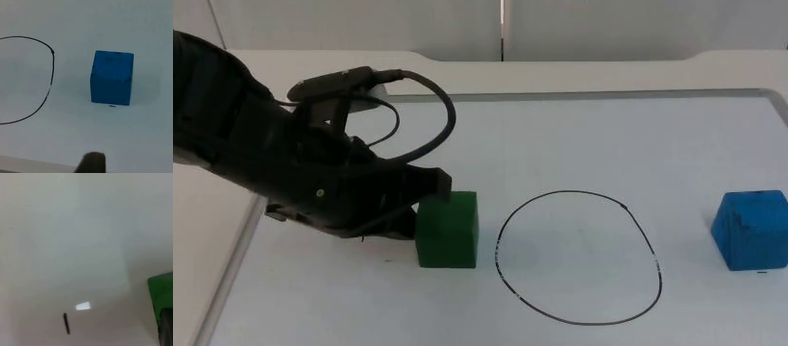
the blue cube at (111, 76) camera distance (centimeters):
43.0
point (16, 109) depth value (centimeters):
47.6
point (54, 123) z distance from camera (centimeters):
45.7
depth to point (48, 164) (centimeters):
42.2
camera depth of point (3, 58) (centimeters):
53.6
shallower of point (67, 72) and point (96, 137):
point (96, 137)
